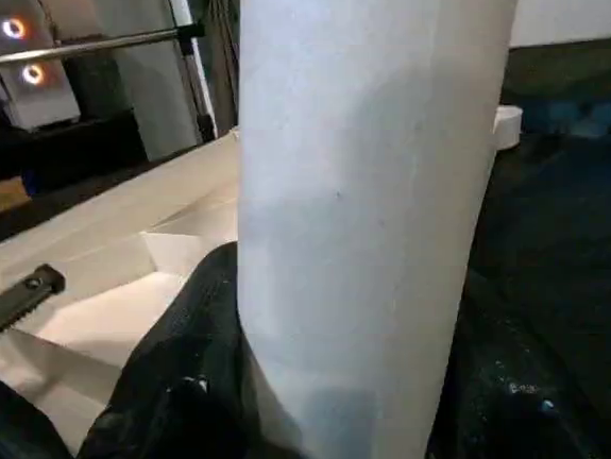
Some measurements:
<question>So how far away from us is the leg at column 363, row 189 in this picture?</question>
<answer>~60 mm.</answer>
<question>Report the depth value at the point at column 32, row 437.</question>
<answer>~160 mm.</answer>
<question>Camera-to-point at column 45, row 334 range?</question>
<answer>~323 mm.</answer>
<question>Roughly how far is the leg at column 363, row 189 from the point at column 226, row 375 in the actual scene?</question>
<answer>~37 mm.</answer>
